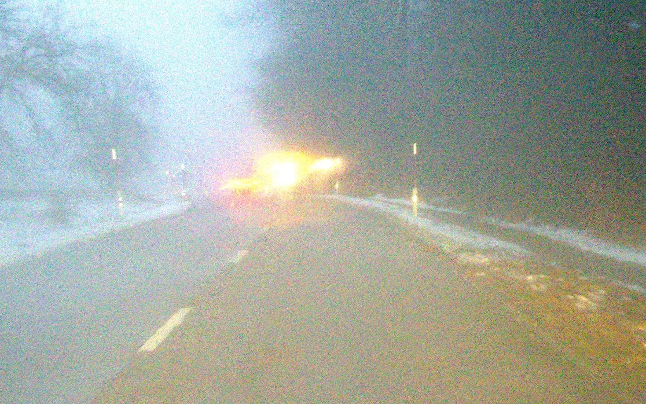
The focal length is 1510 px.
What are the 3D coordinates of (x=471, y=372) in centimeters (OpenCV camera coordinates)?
(115, 132, 1171)

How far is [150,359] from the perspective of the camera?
12.1 m

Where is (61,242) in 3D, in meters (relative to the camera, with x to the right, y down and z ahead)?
(-5.19, 0.80, 30.04)

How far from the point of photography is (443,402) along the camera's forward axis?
1018 centimetres

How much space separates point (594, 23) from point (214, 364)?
27.3m

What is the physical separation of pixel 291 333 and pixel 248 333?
1.36ft

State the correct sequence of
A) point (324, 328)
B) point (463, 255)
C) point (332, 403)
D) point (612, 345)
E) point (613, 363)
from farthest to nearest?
point (463, 255)
point (324, 328)
point (612, 345)
point (613, 363)
point (332, 403)

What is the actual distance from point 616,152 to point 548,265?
1296cm

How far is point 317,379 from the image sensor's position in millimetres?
11237

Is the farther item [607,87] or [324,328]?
[607,87]

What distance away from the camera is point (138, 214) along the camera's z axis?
1800 inches

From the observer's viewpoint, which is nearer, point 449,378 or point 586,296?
point 449,378

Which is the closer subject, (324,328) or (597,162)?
(324,328)

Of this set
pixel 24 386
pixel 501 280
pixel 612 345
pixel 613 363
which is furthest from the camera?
pixel 501 280

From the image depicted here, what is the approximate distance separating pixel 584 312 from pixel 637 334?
2649 mm

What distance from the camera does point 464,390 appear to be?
35.1 feet

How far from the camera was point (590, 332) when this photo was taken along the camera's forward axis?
561 inches

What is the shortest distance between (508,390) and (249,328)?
4.06 meters

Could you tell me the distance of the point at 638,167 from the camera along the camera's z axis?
113 feet

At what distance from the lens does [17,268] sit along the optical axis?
77.4 ft

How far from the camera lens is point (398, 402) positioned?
10184 millimetres

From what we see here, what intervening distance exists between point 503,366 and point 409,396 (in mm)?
1660

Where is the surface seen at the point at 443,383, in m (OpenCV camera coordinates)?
(0.89, 1.34, 11.20)
